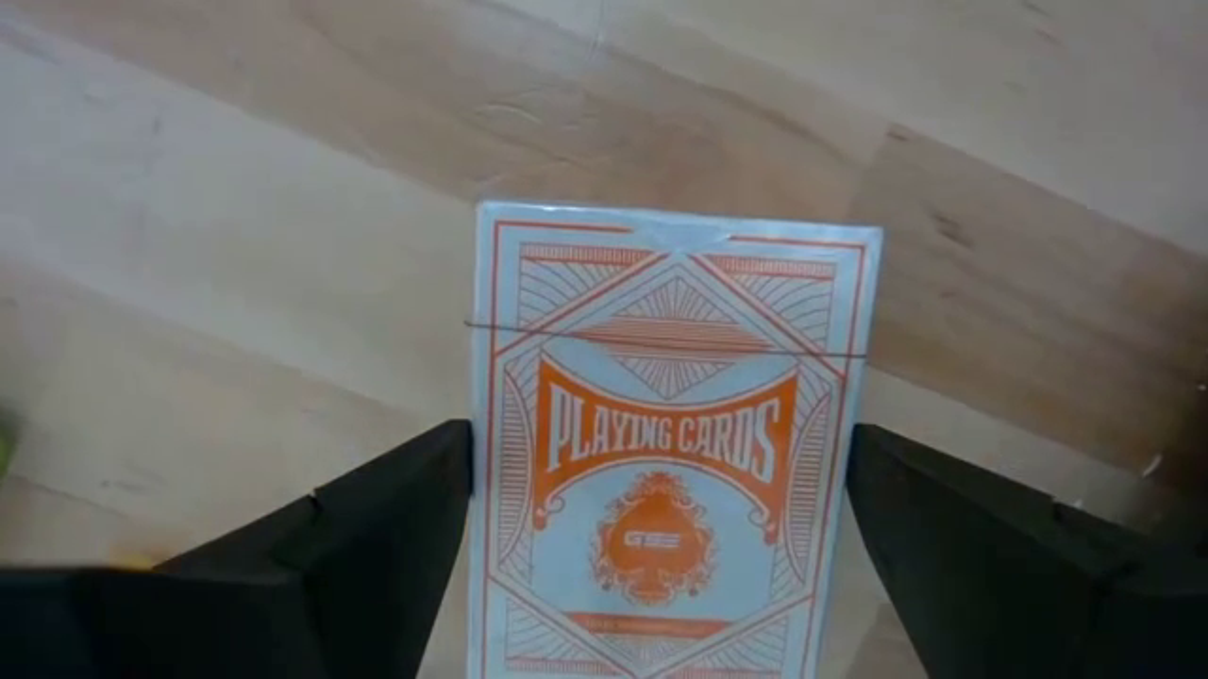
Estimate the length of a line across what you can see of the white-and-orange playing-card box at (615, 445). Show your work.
True span ≈ 6.5 cm
Edge pixels: (477, 440), (844, 455)
Apparent span = √((844 - 477)² + (455 - 440)²) = 367 px
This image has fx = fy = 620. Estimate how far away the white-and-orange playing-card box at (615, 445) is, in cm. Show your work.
Distance from the camera = focal length × true span / apparent span = 620 × 6.5 / 367 = 11.0 cm
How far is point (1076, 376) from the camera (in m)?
0.122
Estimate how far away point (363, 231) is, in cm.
11.7
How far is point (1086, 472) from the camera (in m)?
0.126
